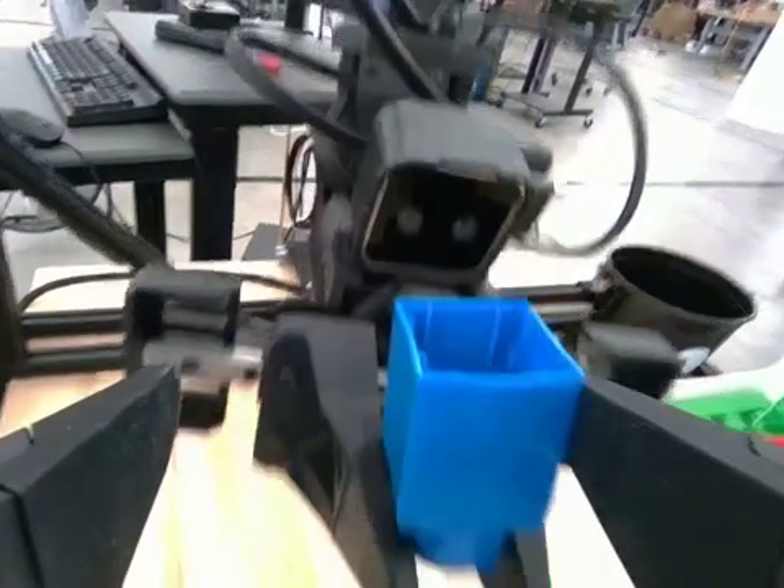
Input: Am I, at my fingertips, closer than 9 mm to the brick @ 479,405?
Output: no
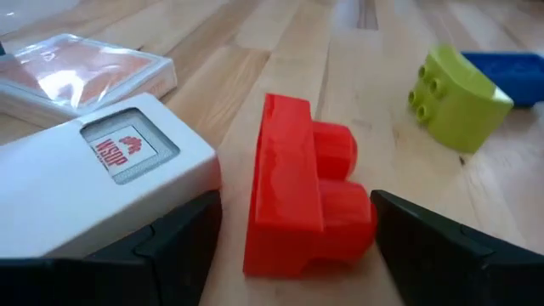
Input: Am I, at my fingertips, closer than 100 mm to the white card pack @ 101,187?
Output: yes
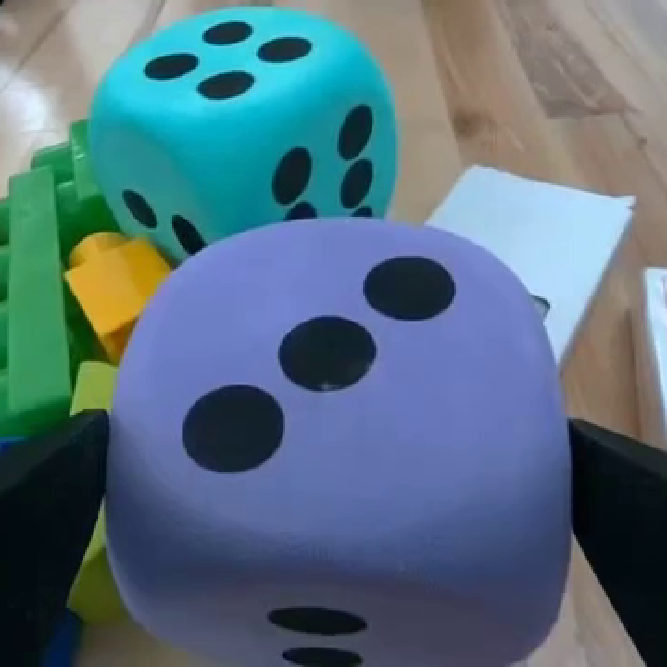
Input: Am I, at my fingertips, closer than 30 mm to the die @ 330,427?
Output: yes
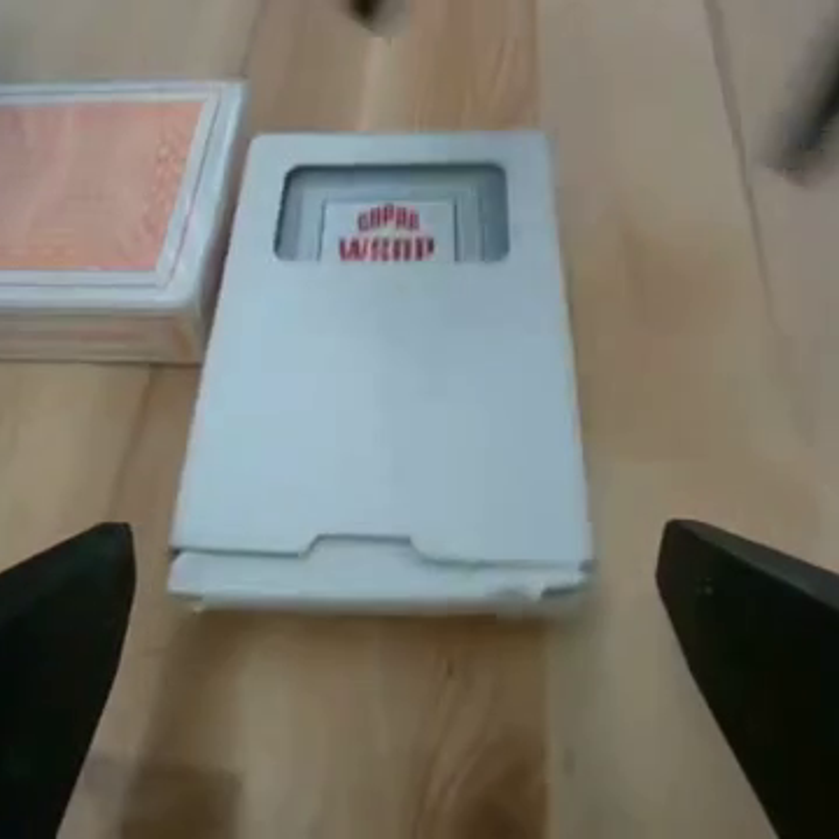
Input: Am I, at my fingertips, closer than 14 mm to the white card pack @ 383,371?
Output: no
